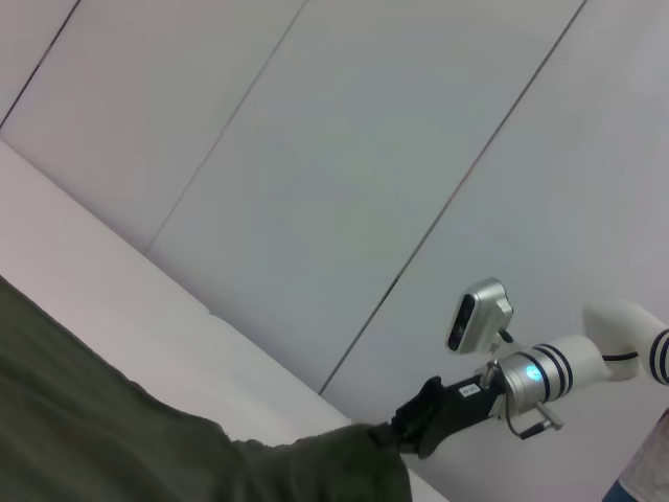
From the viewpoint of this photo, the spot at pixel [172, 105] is 104.5 centimetres away.
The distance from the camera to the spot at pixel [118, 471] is 41.2 centimetres.
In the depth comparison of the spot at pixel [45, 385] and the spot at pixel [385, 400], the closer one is the spot at pixel [45, 385].
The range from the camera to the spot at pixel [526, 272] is 86.7 centimetres.
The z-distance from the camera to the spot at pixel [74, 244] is 83.9 centimetres.
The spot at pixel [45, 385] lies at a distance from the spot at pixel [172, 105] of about 68.5 centimetres.
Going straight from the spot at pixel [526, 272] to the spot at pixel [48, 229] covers 63.2 centimetres.
